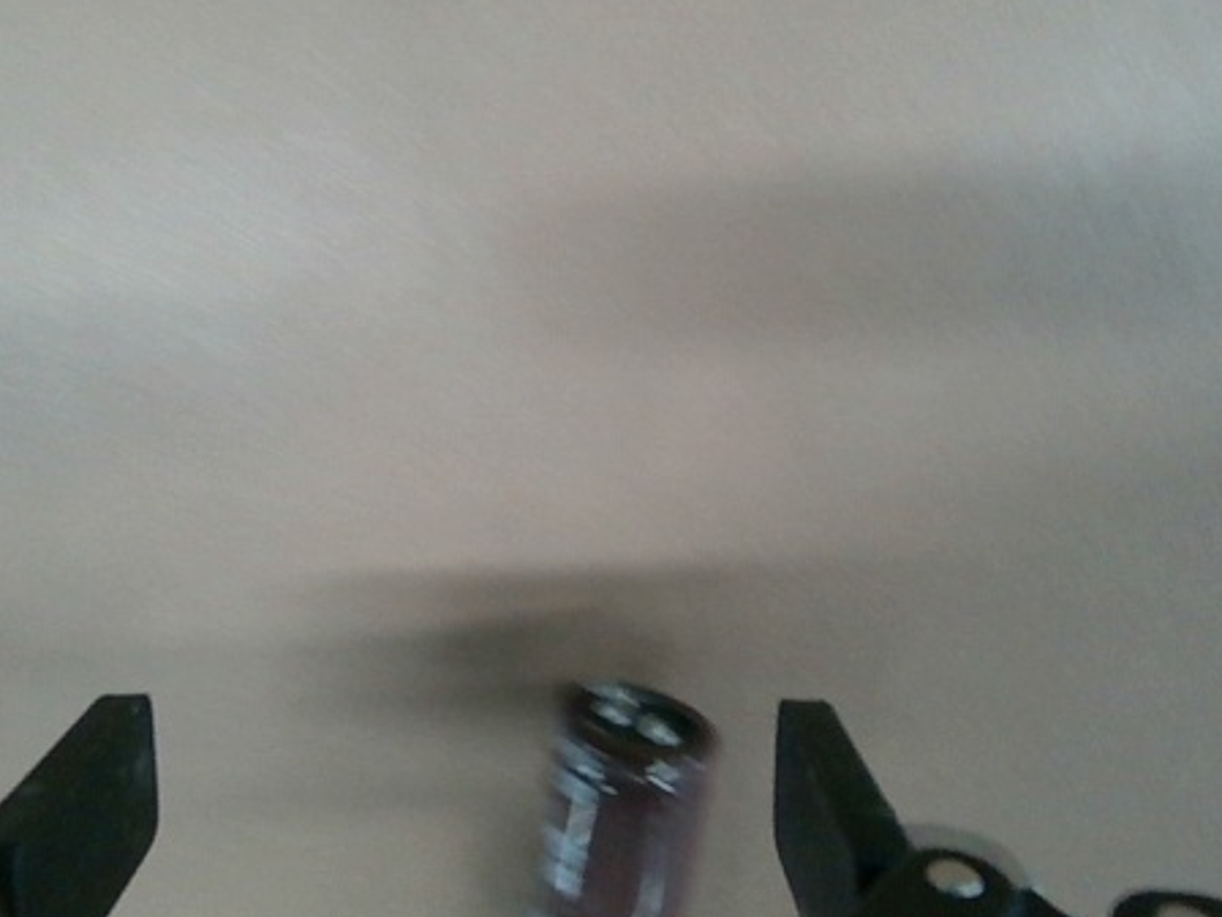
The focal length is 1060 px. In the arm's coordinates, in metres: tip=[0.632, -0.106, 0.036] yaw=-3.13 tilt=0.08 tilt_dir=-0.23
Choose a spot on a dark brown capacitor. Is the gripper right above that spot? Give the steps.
Dark brown capacitor: pixel (635, 752)
Going straight down, the gripper lands at: (495, 656)
Error right in the image: about 0.027 m
Error up in the image: about -0.009 m
Image right, in the arm's axes = (cos(yaw), sin(yaw)) = (cos(-3.13), sin(-3.13)) = (-1.000, -0.012)
Image up, in the arm's axes = (-sin(yaw), cos(yaw)) = (0.012, -1.000)
Move = error right * image right + error up * image up = 0.027 * (-1.000, -0.012) + (-0.009) * (0.012, -1.000) = (-0.027, 0.009) m
Target = tip + move = (0.632, -0.106) + (-0.027, 0.009) = (0.605, -0.097) m
Distance to move = sqrt((-0.027)^2 + 0.009^2) = 0.028 m
Lined up (within 0.02 m)? 0.028 >= 0.02, so no
